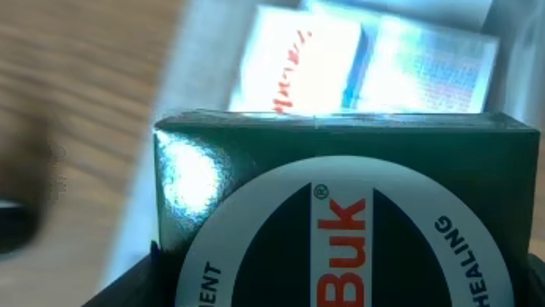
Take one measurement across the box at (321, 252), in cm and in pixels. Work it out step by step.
Actual span ≈ 5.7 cm
Edges: (164, 252), (526, 252)
Span in the image = 526 - 164 = 362 px
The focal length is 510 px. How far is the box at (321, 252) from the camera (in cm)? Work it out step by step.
Depth = focal length × actual span / span in the image = 510 × 5.7 / 362 = 8.0 cm
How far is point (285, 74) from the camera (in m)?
0.221
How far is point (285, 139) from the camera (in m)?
0.078
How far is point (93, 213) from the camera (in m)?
0.289
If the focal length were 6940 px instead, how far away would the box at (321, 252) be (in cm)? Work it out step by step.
Depth = focal length × actual span / span in the image = 6940 × 5.7 / 362 = 109.3 cm
